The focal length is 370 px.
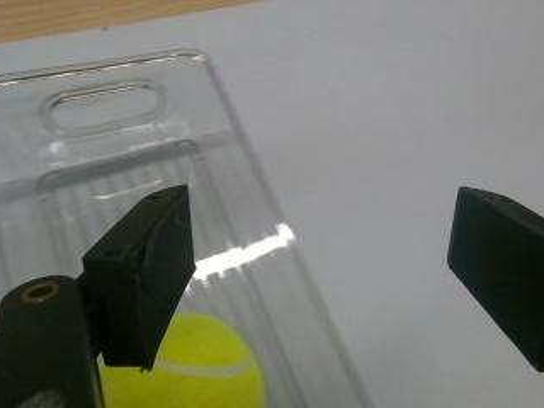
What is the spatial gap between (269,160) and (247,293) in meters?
0.090

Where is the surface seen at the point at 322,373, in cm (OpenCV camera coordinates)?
(2.8, 9.4, 20.3)

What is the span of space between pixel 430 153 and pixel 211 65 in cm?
18.0

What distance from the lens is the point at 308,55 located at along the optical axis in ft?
0.976

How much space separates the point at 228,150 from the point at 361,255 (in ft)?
0.367

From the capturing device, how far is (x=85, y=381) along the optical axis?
0.155ft

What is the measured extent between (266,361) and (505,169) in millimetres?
242

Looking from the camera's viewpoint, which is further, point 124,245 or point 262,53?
point 262,53

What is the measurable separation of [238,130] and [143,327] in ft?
0.664

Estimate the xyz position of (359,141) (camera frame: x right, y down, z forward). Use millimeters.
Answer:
(65, -46, 273)

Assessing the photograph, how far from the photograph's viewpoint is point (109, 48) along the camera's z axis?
0.266 m

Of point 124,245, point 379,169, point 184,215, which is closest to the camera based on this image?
point 124,245

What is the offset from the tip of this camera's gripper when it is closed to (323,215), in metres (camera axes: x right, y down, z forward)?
(0.021, 0.005, 0.132)

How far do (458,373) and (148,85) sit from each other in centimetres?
27.2

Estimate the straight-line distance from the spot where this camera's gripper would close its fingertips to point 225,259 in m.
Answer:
0.121

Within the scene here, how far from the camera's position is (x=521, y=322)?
0.078m

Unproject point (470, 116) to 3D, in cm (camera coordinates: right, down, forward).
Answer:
(16.9, -7.5, 30.8)

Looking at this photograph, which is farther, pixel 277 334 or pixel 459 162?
pixel 459 162

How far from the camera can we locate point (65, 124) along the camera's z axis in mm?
234

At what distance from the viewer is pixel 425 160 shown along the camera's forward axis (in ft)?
0.913

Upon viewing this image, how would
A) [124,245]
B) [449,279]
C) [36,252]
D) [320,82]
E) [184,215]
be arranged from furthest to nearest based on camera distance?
[320,82] > [449,279] > [36,252] > [184,215] > [124,245]

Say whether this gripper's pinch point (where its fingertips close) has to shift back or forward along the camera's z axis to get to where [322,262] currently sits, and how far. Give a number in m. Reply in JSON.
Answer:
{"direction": "forward", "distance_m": 0.118}

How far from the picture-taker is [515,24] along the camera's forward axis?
0.372m

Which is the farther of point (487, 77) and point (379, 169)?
point (487, 77)

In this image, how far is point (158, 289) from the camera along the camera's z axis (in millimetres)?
77

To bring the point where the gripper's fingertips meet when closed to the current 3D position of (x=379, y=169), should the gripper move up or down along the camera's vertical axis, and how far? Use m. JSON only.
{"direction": "up", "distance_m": 0.027}

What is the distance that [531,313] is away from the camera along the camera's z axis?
0.075 m
